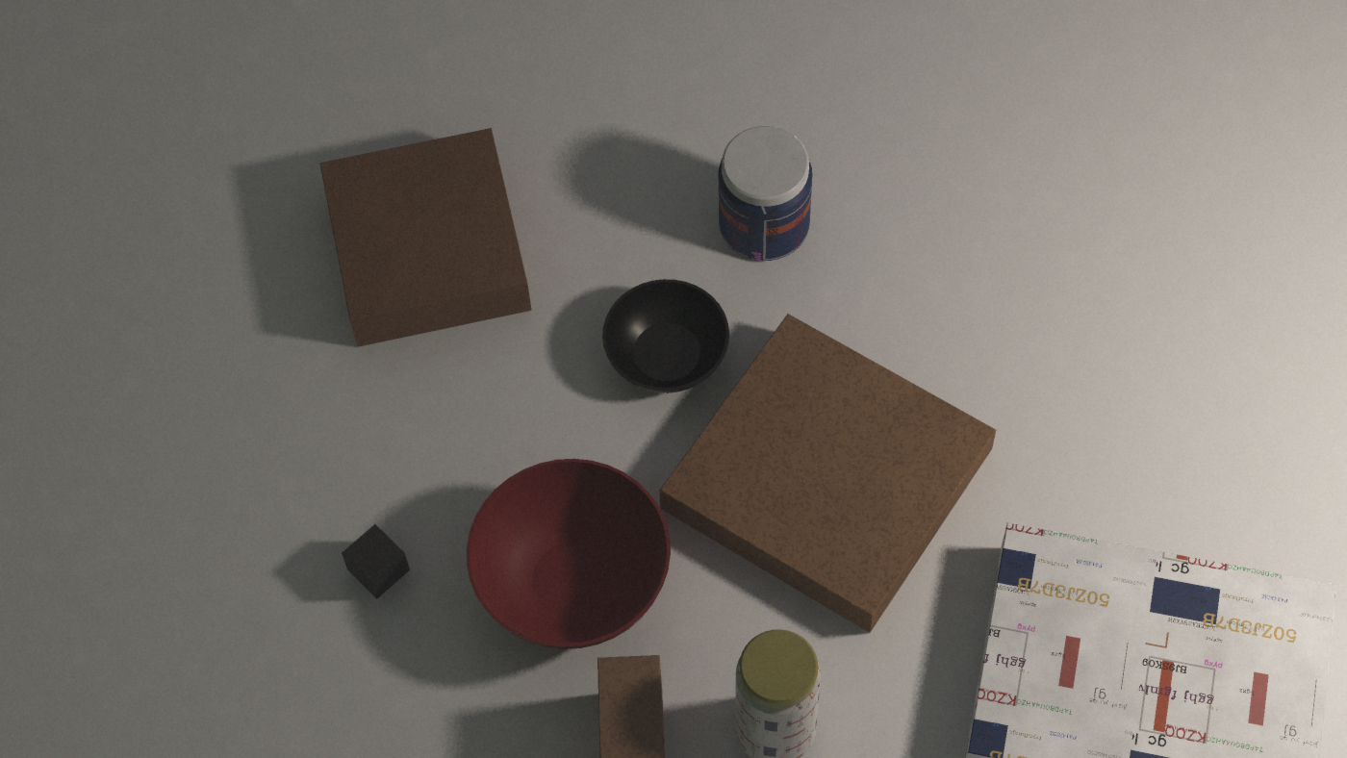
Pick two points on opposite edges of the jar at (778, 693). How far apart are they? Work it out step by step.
True size ≈ 6.4 cm
Endpoints: (736, 693), (819, 693)
Size in the image = 819 - 736 = 83 px
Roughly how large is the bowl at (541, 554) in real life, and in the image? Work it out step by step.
True size ≈ 17.0 cm
Endpoints: (467, 554), (670, 554)
Size in the image = 670 - 467 = 203 px
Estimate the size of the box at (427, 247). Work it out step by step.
True size ≈ 17.7 cm
Endpoints: (406, 145), (444, 328)
Size in the image = √((444 - 406)² + (328 - 145)²) = 187 px
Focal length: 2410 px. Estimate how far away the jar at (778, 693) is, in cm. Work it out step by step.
Distance = focal length × true size / size in the image = 2410 × 6.4 / 83 = 185.8 cm
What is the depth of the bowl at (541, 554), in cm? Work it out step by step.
Distance = focal length × true size / size in the image = 2410 × 17.0 / 203 = 201.8 cm
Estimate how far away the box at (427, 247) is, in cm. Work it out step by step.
Distance = focal length × true size / size in the image = 2410 × 17.7 / 187 = 228.1 cm
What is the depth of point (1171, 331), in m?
2.16
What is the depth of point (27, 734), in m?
2.00
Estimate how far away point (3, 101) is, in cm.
229.9
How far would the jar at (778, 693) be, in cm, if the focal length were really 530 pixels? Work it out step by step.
Distance = focal length × true size / size in the image = 530 × 6.4 / 83 = 40.9 cm
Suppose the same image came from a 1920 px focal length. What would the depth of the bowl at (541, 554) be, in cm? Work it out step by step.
Distance = focal length × true size / size in the image = 1920 × 17.0 / 203 = 160.8 cm
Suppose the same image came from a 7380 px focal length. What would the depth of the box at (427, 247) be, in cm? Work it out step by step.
Distance = focal length × true size / size in the image = 7380 × 17.7 / 187 = 698.5 cm
